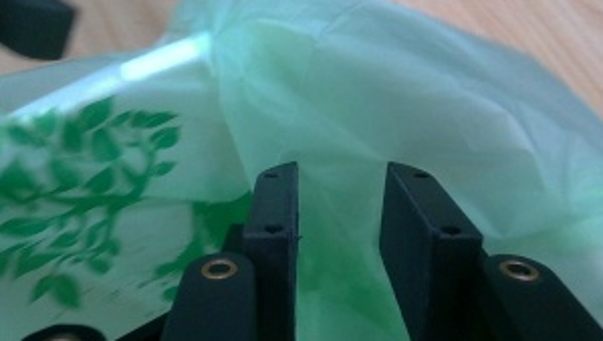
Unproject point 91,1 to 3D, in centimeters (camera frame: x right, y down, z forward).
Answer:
(-13.8, -11.2, 28.9)

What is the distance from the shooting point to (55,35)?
0.120 metres

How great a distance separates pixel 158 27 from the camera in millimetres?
285

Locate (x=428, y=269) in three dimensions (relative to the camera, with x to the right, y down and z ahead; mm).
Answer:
(22, 17, 76)

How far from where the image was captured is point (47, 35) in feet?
0.388

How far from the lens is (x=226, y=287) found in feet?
0.215

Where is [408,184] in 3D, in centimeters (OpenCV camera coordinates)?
(2.3, 0.3, 9.3)

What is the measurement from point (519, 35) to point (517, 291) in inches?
10.83

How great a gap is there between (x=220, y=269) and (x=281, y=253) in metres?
0.011

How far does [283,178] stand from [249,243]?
29 millimetres

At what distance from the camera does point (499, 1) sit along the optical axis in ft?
0.987

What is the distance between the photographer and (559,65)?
28.5cm

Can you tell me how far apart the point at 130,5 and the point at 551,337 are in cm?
30.5

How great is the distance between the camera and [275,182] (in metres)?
0.099

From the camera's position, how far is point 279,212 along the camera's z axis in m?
0.084

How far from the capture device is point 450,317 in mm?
77
